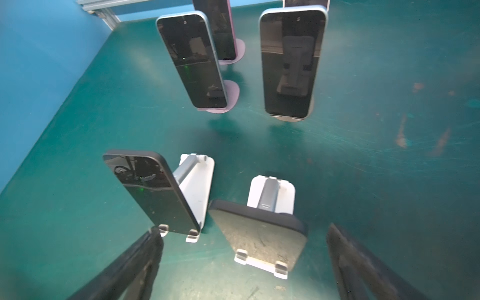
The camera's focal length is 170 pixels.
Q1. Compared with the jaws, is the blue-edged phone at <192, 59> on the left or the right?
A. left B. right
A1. A

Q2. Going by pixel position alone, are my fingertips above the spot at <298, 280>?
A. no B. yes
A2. B

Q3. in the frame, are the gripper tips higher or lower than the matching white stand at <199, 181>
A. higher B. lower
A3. B

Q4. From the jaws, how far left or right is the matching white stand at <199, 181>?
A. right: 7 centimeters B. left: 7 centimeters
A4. B

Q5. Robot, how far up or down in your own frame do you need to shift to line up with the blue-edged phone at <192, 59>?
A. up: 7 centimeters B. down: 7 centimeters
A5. A

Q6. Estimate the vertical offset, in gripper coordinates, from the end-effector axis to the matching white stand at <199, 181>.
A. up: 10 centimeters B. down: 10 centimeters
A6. B

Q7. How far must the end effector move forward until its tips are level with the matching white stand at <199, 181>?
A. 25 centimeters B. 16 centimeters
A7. B

